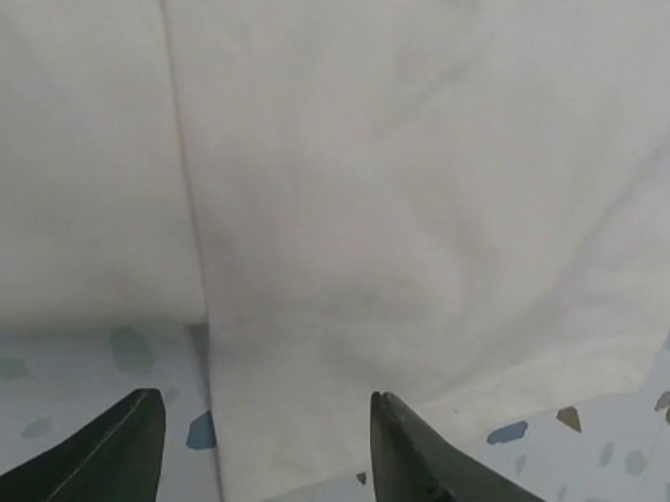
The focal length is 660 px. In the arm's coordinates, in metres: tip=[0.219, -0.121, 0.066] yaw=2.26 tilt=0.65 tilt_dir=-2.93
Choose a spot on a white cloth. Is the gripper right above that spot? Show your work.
White cloth: at (469, 114)
Where the gripper would land: (209, 329)
Gap right in the picture ~ 0.086 m
Gap up in the picture ~ 0.064 m
Picture right, in the arm's axes = (cos(yaw), sin(yaw)) = (cos(2.26), sin(2.26)) = (-0.636, 0.772)
Picture up, in the arm's axes = (-sin(yaw), cos(yaw)) = (-0.772, -0.636)
Move = gap right * picture right + gap up * picture up = 0.086 * (-0.636, 0.772) + 0.064 * (-0.772, -0.636) = (-0.104, 0.026) m
Goal = tip + move = (0.219, -0.121) + (-0.104, 0.026) = (0.115, -0.095) m
Distance to move = sqrt((-0.104)**2 + 0.026**2) = 0.107 m
Lined up (within 0.02 m)? 0.107 >= 0.02, so no
